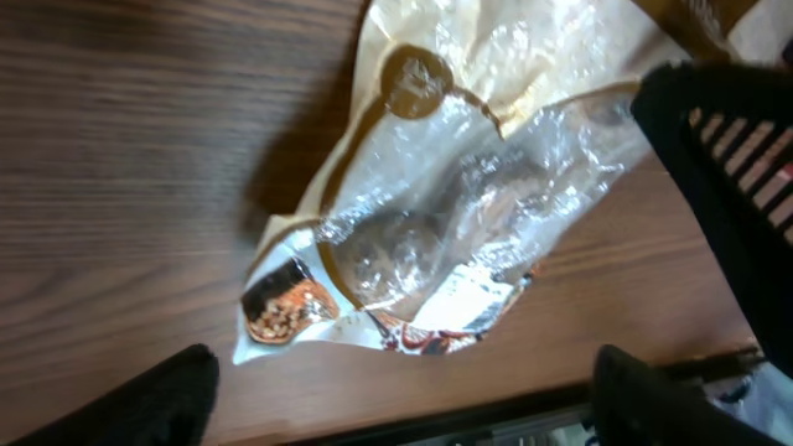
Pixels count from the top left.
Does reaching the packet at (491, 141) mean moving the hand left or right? right
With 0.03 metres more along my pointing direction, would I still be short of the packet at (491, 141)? yes
